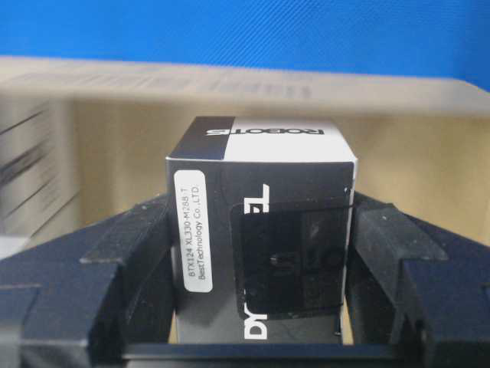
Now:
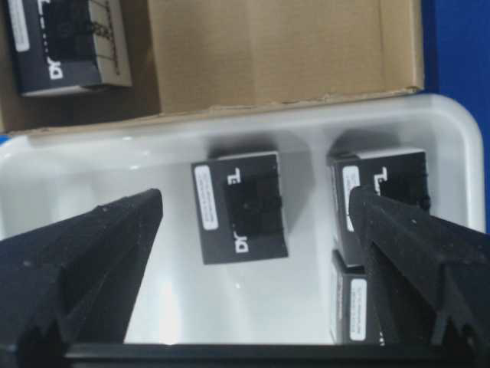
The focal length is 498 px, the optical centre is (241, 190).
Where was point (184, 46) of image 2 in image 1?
out of view
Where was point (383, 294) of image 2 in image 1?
on the gripper
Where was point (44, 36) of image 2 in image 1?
out of view
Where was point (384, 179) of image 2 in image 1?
out of view
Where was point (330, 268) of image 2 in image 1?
out of view
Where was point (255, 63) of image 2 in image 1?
out of view
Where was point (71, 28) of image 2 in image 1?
out of view
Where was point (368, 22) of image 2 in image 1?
out of view
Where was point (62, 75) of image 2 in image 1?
out of view
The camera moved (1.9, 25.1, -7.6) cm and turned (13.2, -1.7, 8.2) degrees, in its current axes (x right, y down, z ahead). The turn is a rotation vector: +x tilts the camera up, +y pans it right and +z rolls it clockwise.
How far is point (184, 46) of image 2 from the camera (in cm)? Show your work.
In image 1: out of view, so can't triangulate
Depth by eye ≈ 31.5 cm
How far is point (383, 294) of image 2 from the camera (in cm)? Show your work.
In image 1: it moves with the camera, so can't triangulate
Depth by eye ≈ 12.7 cm
